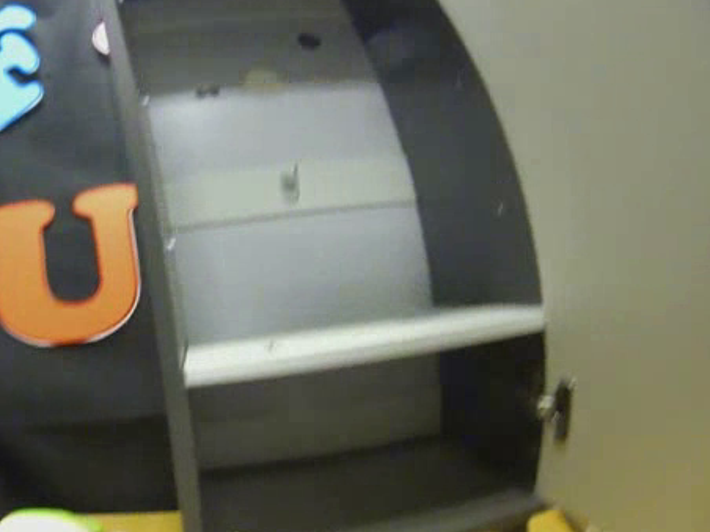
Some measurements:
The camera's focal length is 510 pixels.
> Who is nearer to the camera, the spot at pixel (421, 474) or the spot at pixel (371, 513)?
the spot at pixel (371, 513)
> Is it the case that the spot at pixel (95, 371) is closer to the camera than the spot at pixel (237, 295)? (yes/no)
no
> If you stretched a string from the spot at pixel (266, 314) straight to the spot at pixel (182, 374), how long would it be?
approximately 33.2 cm
